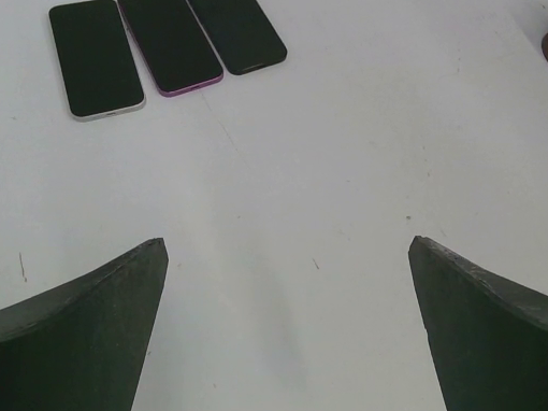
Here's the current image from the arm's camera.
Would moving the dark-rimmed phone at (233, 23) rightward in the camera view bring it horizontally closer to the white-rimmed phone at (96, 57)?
no
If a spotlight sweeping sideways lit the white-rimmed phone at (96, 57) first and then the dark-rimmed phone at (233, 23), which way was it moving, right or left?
right
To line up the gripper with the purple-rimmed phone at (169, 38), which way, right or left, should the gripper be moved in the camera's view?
left
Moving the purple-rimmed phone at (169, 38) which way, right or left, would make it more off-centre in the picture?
left
